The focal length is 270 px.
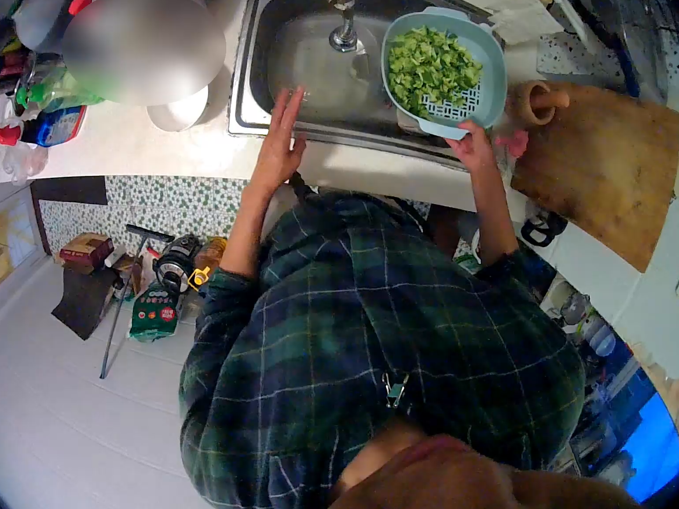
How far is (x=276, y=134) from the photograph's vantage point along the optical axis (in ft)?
1.189

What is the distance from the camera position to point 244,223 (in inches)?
14.97

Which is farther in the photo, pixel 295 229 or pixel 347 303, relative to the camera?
pixel 295 229

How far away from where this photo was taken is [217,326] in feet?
0.983

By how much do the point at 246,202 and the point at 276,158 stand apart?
0.258 ft

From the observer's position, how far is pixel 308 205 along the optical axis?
44.0 cm

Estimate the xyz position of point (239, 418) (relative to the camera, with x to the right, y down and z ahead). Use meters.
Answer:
(-0.083, 0.139, 0.188)

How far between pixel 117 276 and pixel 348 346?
1.609 meters

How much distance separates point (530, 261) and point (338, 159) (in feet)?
4.412

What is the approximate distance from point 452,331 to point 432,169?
475 mm

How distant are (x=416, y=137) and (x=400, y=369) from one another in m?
0.602

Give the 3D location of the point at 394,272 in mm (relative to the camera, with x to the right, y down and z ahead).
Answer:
(57, 18, 275)

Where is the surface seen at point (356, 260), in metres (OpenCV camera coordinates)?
(0.018, 0.007, 0.291)

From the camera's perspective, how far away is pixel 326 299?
262 mm

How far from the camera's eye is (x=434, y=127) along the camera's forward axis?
1.426 ft

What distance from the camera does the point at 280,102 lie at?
367 millimetres

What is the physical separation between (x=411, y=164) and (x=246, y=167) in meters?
0.364

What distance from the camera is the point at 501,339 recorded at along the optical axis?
20.5 centimetres

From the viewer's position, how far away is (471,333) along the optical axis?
0.212 meters
